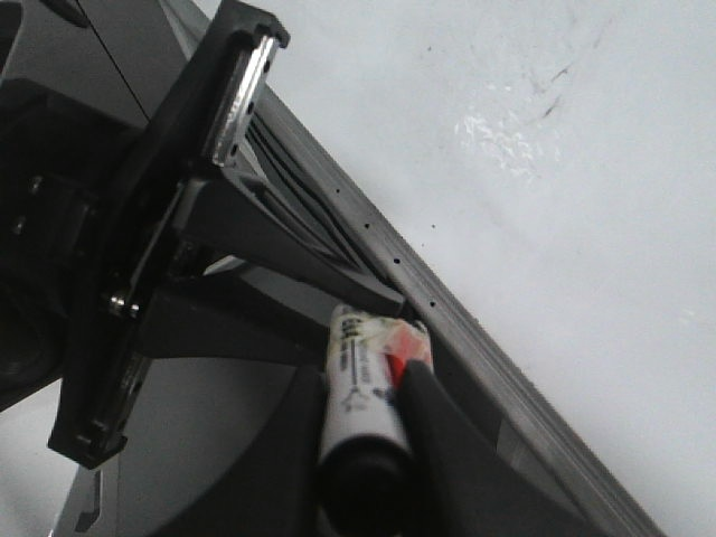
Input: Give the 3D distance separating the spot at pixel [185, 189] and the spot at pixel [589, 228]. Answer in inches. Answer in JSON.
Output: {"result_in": 6.1}
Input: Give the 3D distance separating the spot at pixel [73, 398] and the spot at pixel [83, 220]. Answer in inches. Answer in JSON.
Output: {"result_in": 2.3}
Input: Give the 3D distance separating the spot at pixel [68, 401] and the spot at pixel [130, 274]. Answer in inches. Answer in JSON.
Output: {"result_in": 1.9}
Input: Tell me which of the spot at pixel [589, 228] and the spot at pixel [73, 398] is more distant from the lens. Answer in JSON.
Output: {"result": "spot at pixel [589, 228]"}
